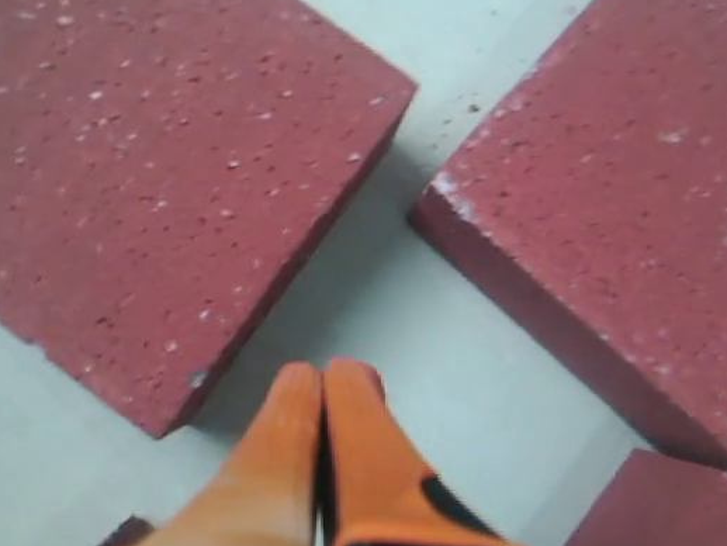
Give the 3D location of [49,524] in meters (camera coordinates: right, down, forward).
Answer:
(-0.096, 0.076, 0.214)

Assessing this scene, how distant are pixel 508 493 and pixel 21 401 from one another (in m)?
0.16

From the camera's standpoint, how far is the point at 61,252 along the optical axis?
17.5 cm

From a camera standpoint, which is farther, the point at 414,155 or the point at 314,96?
the point at 414,155

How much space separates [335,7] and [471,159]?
0.09 metres

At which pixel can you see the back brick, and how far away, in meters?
(613, 203), 0.196 meters

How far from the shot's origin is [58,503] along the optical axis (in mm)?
215

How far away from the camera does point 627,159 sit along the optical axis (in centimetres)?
19.8

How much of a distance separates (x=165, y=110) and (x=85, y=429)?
0.346ft

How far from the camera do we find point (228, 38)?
0.18m

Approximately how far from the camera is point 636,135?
0.20 m

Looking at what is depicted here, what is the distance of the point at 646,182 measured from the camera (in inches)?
7.79

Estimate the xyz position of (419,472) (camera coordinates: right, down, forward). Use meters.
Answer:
(0.007, 0.023, 0.084)

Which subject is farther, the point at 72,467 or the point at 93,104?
the point at 72,467

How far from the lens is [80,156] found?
177 millimetres

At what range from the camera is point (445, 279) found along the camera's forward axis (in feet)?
0.77

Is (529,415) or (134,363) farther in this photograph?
(529,415)

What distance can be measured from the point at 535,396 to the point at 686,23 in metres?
0.12

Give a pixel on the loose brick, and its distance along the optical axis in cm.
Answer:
(123, 132), 17.9 cm
